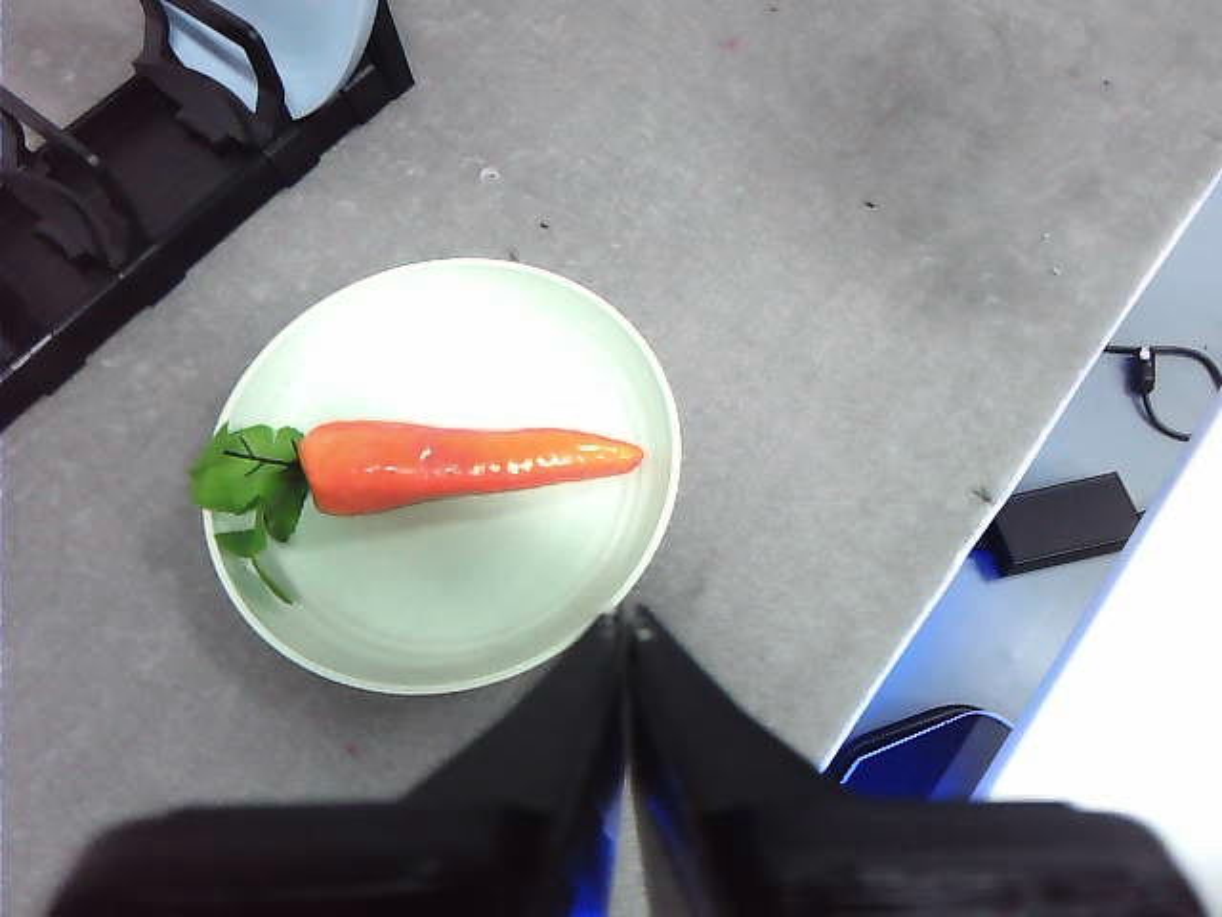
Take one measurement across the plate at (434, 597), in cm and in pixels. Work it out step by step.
Actual size ~ 19.7 cm
Edge pixels: (413, 692), (475, 261)
Size in the image = sqrt((475 - 413)**2 + (692 - 261)**2) = 435 px
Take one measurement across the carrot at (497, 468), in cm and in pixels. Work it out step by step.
Actual size ~ 13.9 cm
Edge pixels: (302, 468), (634, 468)
Size in the image = 634 - 302 = 332 px
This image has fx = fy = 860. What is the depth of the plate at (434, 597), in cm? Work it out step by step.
Distance = focal length * actual size / size in the image = 860 * 19.7 / 435 = 38.9 cm
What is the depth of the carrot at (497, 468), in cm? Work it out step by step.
Distance = focal length * actual size / size in the image = 860 * 13.9 / 332 = 36.0 cm
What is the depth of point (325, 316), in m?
0.405
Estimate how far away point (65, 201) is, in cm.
44.3
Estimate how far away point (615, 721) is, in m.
0.110
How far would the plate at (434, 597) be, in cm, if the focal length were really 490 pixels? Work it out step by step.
Distance = focal length * actual size / size in the image = 490 * 19.7 / 435 = 22.2 cm
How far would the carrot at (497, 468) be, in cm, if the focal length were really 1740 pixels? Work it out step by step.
Distance = focal length * actual size / size in the image = 1740 * 13.9 / 332 = 72.8 cm
